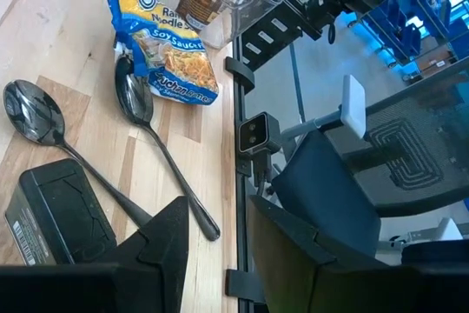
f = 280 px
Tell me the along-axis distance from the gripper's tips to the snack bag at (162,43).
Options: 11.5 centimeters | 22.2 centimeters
22.2 centimeters
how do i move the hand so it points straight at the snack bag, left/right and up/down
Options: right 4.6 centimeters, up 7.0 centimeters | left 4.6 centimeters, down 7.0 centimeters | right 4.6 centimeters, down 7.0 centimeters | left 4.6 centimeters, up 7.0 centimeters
left 4.6 centimeters, up 7.0 centimeters
